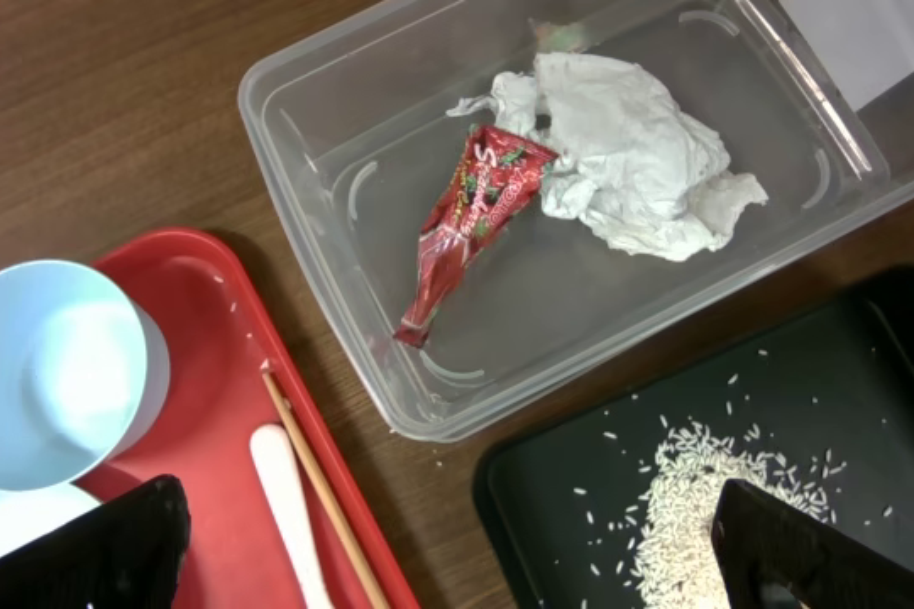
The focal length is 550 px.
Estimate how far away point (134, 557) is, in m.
0.08
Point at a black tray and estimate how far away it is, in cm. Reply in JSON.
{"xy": [913, 322], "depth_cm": 30.5}
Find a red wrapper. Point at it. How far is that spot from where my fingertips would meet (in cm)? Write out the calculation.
Where the fingertips would meet: pixel (449, 504), depth ~ 9.5 cm
Red wrapper: pixel (464, 229), depth ~ 31.4 cm
Ahead = object depth - fingertip depth = 31.4 - 9.5 = 21.9 cm
Right of the fingertips ~ 0.8 cm
Down from the fingertips ~ -7.7 cm
Straight-line distance = sqrt(ahead**2 + right**2 + down**2) = sqrt(21.9**2 + 0.8**2 + (-7.7)**2) = 23.2 cm
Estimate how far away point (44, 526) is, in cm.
29.9
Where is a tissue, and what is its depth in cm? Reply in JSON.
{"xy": [633, 127], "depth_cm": 26.9}
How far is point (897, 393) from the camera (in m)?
0.31
